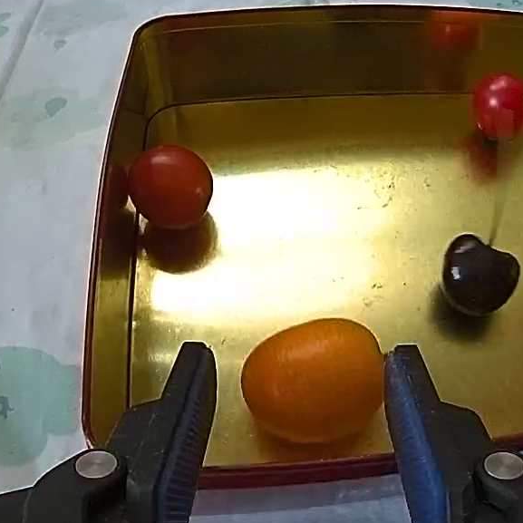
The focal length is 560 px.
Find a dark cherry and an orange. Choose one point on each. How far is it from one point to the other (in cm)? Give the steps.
Dark cherry: pixel (477, 281), depth ≈ 17.5 cm
Orange: pixel (311, 379), depth ≈ 14.0 cm
Offset in the image plane ≈ 5.9 cm
Depth offset = 17.5 − 14.0 = 3.5 cm
Total distance = √(offset in the image plane² + depth offset²) = √(5.9² + 3.5²) = 6.9 cm
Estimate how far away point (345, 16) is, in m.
0.23
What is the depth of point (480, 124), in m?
0.24
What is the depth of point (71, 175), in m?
0.22
